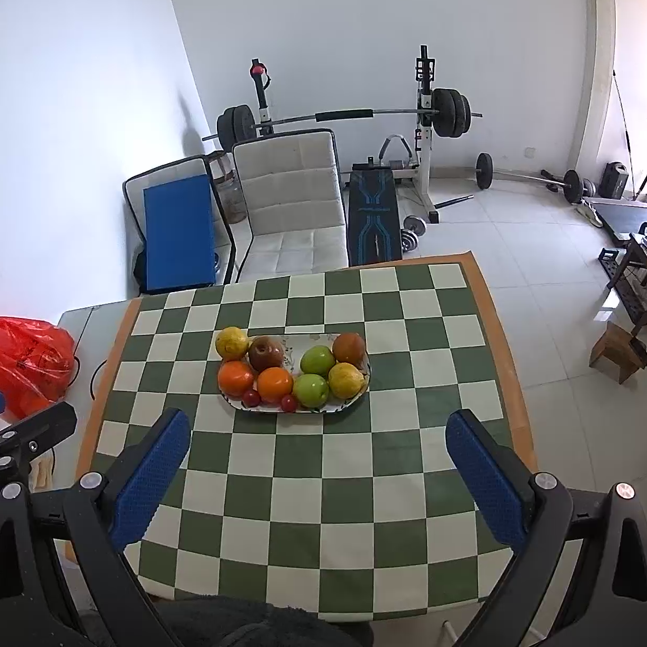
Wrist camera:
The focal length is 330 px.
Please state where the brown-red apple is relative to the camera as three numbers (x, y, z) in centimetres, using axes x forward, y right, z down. (54.5, -8.6, 5.8)
